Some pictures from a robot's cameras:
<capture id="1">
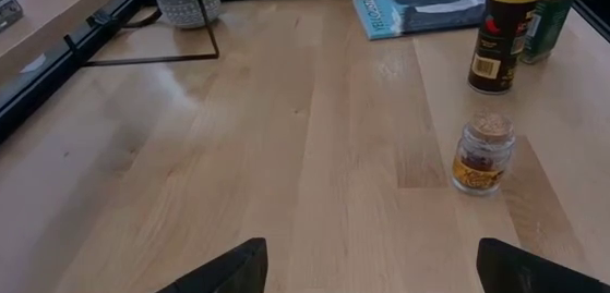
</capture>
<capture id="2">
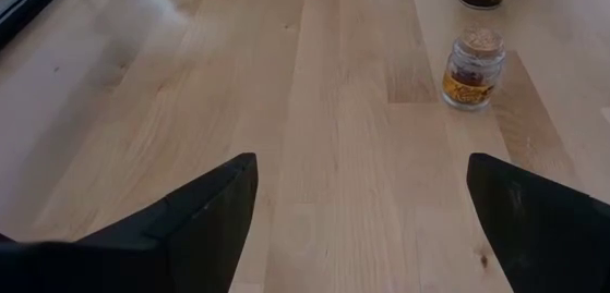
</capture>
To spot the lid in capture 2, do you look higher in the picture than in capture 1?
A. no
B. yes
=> B. yes
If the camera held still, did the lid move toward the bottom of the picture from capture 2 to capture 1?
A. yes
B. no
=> A. yes
